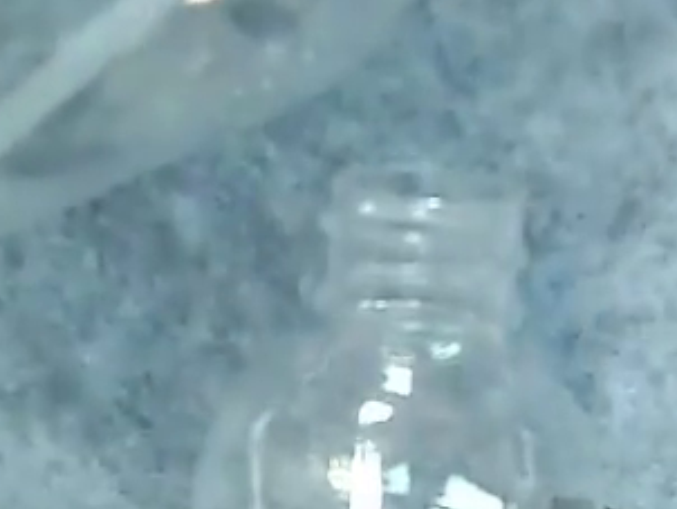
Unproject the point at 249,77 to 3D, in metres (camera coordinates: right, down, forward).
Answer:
(-0.009, -0.018, 0.108)

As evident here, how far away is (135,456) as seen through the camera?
12.5 cm

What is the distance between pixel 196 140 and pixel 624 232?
1.86 inches

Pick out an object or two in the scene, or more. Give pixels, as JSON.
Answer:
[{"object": "clear uncapped bottle", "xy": [384, 485]}]

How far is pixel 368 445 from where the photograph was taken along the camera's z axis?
109 mm

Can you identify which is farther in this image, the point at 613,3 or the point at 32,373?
the point at 32,373

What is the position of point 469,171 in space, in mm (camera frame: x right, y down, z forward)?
(14, -9, 109)

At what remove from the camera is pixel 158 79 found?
10.9 centimetres

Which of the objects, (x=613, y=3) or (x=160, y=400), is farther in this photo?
(x=160, y=400)

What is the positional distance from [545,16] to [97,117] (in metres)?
0.048

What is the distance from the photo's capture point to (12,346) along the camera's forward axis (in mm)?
122

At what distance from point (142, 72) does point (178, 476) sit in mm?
49

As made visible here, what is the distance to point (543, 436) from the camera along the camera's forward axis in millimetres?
112

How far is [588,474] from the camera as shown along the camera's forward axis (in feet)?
0.386

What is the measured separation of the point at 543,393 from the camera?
112 millimetres

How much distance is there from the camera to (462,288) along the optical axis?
0.107 metres
